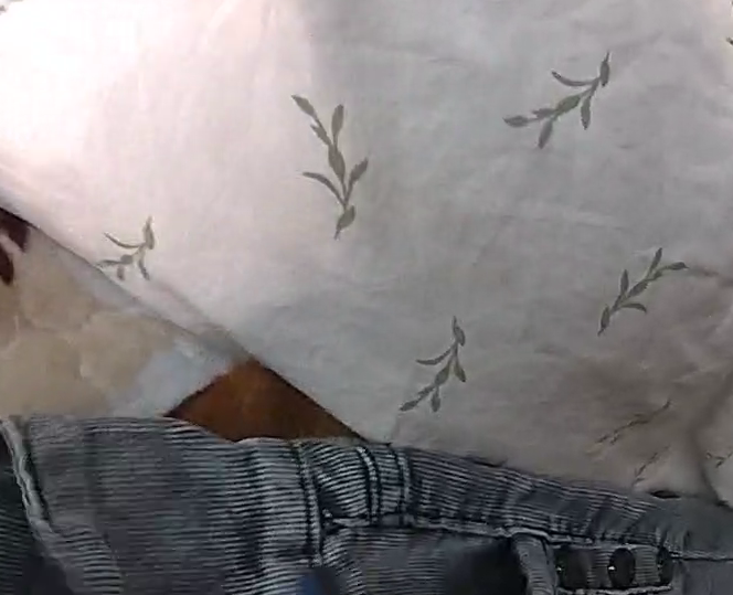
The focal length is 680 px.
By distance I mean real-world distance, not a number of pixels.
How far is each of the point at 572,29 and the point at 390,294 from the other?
0.069 metres

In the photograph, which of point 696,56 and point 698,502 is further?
point 698,502

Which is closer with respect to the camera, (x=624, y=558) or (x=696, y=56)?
(x=696, y=56)

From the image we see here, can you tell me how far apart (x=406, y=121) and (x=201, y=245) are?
49 mm

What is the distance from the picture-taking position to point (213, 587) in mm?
120

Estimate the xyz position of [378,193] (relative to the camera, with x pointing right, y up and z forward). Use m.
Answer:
(0.003, 0.021, 0.135)

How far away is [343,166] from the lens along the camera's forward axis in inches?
5.19

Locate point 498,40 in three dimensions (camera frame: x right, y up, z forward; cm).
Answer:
(2.8, 5.0, 12.5)

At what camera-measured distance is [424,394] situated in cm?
16.1

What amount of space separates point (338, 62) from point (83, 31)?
0.161 ft

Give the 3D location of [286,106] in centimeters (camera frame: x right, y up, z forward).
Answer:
(-1.4, 3.7, 12.6)

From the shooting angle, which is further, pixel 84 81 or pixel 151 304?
pixel 151 304

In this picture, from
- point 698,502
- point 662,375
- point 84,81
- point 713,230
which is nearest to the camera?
point 84,81

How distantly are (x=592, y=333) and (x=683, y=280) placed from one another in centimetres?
2.7

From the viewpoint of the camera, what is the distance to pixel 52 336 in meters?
0.150

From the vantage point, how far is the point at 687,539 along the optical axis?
23.7 centimetres

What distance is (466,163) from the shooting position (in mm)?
134

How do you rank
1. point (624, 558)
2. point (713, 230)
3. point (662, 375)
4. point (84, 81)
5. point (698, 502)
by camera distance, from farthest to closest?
point (698, 502) → point (624, 558) → point (662, 375) → point (713, 230) → point (84, 81)

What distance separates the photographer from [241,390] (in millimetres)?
170

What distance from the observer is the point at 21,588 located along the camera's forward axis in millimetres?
109

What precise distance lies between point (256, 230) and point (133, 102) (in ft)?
0.117

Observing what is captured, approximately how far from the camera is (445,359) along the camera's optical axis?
15.6 centimetres

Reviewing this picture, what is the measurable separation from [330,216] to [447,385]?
0.051 metres
